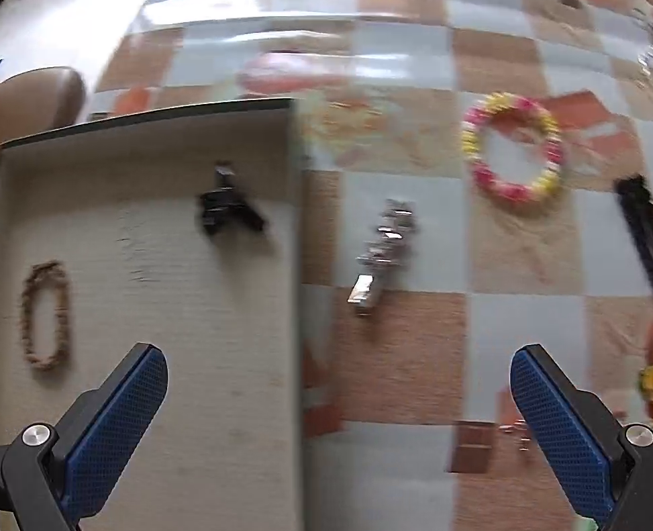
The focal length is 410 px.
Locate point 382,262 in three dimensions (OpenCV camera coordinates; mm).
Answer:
(27, -1, 198)

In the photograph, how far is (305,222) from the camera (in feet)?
0.699

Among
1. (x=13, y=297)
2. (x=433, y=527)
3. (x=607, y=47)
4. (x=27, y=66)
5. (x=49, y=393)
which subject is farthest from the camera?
(x=27, y=66)

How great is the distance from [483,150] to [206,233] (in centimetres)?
16.1

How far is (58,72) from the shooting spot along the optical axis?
452 mm

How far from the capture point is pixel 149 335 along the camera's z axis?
19.5 centimetres

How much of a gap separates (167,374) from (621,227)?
0.239 m

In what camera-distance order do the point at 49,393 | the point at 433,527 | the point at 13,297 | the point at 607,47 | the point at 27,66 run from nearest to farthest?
the point at 433,527
the point at 49,393
the point at 13,297
the point at 607,47
the point at 27,66

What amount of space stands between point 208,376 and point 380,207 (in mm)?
121

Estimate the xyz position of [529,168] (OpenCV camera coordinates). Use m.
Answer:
(0.117, -0.054, 0.213)

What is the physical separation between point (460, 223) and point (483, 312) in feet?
0.157

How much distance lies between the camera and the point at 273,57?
25.2 centimetres

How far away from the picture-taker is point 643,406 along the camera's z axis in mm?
165

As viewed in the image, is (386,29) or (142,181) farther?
(386,29)

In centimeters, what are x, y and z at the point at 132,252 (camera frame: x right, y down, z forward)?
(-10.6, -0.6, 20.9)

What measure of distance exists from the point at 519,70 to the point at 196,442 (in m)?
0.293

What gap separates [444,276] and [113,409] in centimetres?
16.1

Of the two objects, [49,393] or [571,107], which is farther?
[571,107]

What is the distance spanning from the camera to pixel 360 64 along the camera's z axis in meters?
0.244

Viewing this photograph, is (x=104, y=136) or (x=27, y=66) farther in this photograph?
(x=27, y=66)

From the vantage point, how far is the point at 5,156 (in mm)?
210

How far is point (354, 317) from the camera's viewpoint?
19.6cm

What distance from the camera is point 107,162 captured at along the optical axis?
0.226 metres
